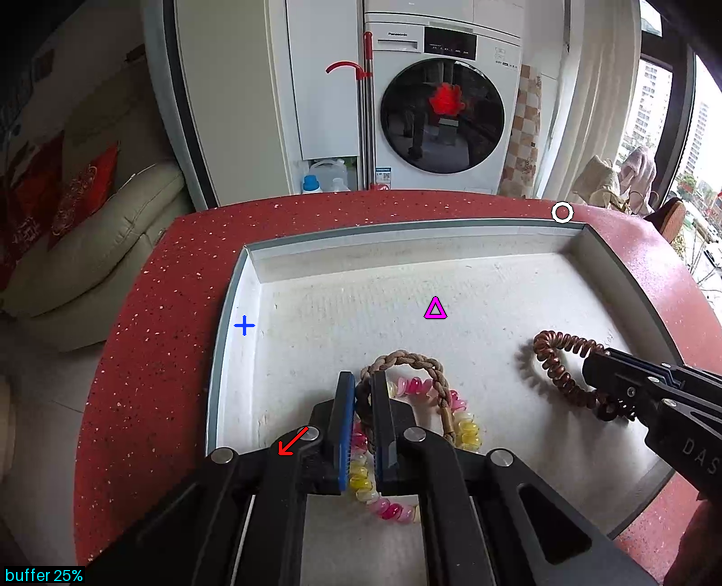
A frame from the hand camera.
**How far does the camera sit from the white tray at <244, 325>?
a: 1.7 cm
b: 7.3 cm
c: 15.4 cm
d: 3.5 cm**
c

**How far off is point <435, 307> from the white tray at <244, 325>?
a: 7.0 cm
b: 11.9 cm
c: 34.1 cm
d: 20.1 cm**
b

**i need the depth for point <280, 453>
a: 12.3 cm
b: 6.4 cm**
b

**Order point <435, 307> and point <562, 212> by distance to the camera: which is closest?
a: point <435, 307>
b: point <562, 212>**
a

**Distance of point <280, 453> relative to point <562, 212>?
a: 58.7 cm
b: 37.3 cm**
b

